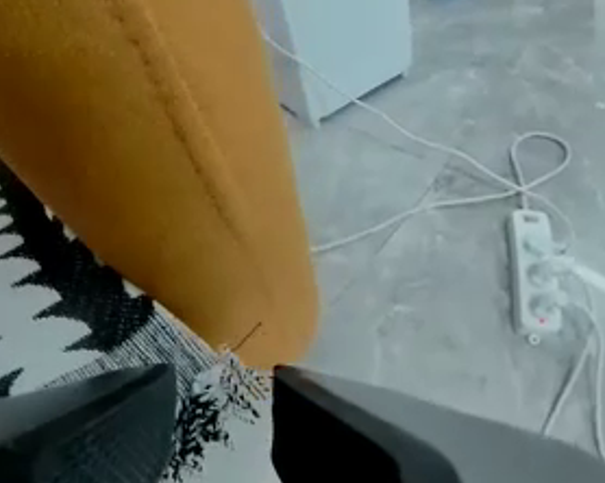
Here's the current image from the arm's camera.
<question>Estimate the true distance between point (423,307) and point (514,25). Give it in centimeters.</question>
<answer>Looks like 90.3 centimeters.</answer>
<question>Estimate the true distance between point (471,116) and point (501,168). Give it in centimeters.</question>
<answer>Looks like 13.9 centimeters.</answer>
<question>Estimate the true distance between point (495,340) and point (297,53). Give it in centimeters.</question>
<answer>Looks like 51.1 centimeters.</answer>
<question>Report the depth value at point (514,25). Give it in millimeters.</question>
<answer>The depth is 782 millimeters.</answer>
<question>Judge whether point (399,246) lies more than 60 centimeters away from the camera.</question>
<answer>No.</answer>
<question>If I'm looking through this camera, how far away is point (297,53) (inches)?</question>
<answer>Approximately 19.9 inches.</answer>
